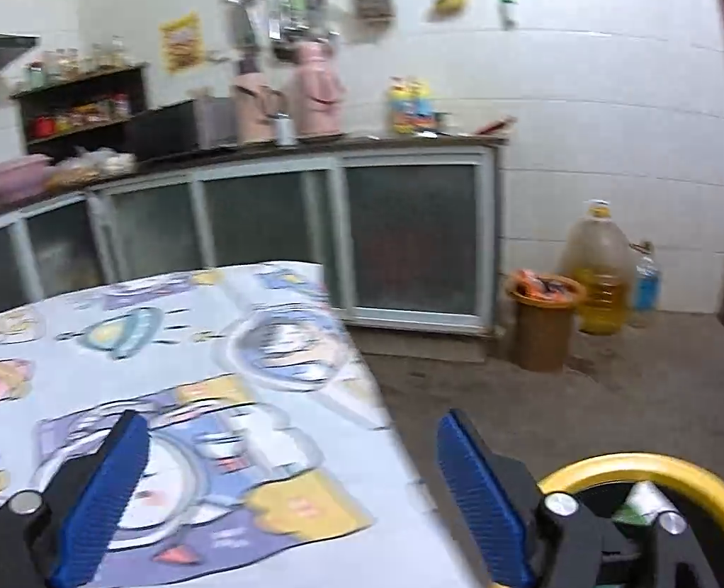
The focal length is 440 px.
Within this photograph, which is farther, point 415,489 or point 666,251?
point 666,251

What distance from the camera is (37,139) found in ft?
6.008

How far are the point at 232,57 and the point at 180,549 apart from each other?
2.151 metres

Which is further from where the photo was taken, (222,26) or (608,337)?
(222,26)

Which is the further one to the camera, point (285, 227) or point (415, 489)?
point (285, 227)

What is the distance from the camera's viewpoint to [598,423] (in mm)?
1094

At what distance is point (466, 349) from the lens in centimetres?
146.4

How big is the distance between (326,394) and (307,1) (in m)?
1.877

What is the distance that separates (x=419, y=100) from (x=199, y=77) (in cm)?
116.1

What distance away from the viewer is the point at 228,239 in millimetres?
1580

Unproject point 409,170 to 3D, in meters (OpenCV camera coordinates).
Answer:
(0.153, -0.376, 1.296)

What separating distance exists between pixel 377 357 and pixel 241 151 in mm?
944

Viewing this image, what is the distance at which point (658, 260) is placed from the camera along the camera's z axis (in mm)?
1607

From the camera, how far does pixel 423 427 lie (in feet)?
3.838

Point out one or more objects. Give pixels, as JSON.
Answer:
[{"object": "yellow-rimmed bin", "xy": [720, 518]}]

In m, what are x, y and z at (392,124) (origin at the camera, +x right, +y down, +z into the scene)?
(0.143, -0.714, 1.749)

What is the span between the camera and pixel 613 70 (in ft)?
4.578

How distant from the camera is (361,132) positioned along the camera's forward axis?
182.8 cm
